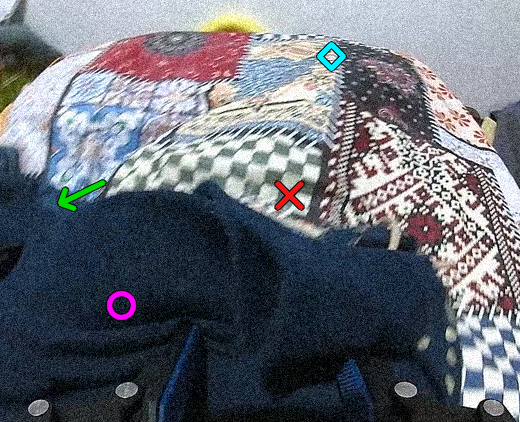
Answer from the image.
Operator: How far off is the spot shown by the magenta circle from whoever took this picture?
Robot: Approx. 0.11 m.
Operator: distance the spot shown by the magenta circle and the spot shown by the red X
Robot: Approx. 0.17 m.
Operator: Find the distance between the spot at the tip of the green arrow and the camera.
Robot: Approx. 0.32 m.
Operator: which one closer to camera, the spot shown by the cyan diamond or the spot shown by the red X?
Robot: The spot shown by the red X.
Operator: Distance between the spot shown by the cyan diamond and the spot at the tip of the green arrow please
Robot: Approx. 0.39 m.
